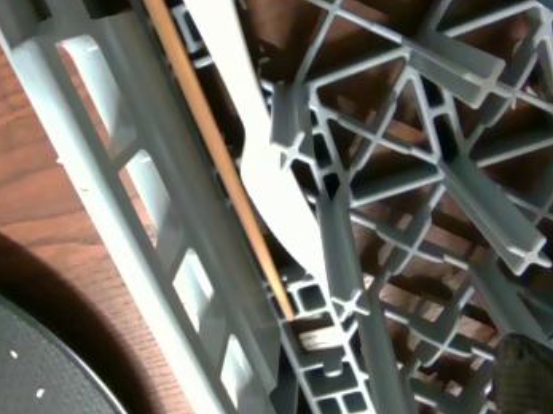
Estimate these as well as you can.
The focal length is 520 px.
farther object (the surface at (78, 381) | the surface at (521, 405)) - The surface at (78, 381)
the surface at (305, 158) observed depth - 9 inches
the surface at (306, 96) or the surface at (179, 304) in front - The surface at (179, 304)
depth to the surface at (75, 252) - 10 inches
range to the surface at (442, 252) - 9 inches
